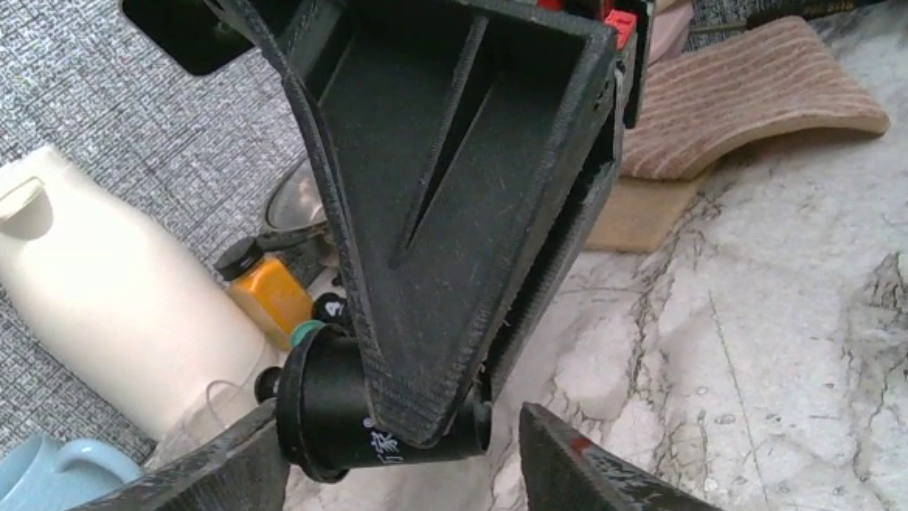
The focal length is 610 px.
**Is the separation between the small orange bottle and the tool tip below 500 mm?**
yes

